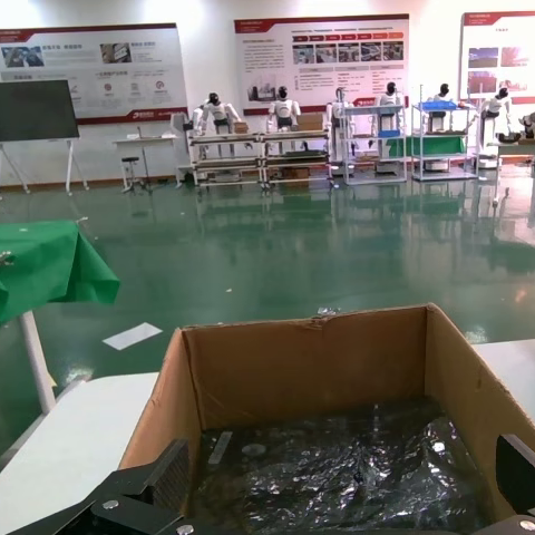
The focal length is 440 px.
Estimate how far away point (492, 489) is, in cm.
31.6
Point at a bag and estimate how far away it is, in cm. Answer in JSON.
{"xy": [342, 469], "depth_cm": 38.4}
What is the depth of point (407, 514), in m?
0.34
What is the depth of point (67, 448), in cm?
45.1
